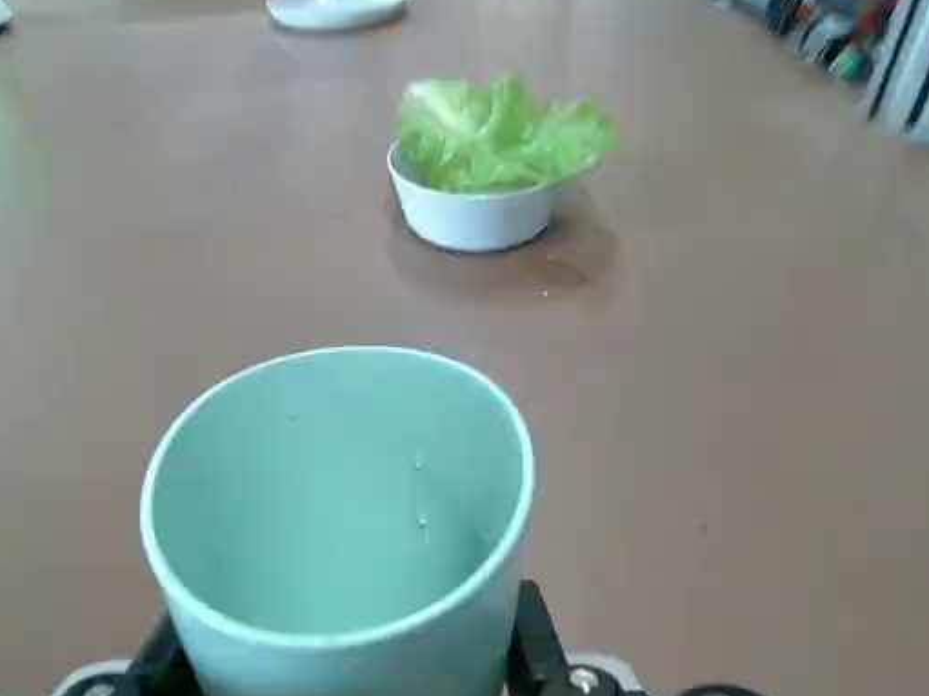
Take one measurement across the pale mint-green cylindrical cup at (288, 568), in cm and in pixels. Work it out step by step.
True size ~ 5.4 cm
Opposite edges: (153, 568), (519, 568)
Apparent size = 519 - 153 = 366 px
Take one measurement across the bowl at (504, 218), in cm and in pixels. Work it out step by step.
True size ~ 9.7 cm
Opposite edges: (397, 189), (545, 228)
Apparent size = sqrt((545 - 397)**2 + (228 - 189)**2) = 153 px
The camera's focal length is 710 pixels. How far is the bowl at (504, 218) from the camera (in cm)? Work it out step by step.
Distance from the camera = focal length * true size / apparent size = 710 * 9.7 / 153 = 45.0 cm
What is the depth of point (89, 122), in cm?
66.6
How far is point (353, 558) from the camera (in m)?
0.161
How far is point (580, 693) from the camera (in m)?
0.100
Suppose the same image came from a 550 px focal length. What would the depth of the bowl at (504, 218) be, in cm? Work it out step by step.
Distance from the camera = focal length * true size / apparent size = 550 * 9.7 / 153 = 34.9 cm
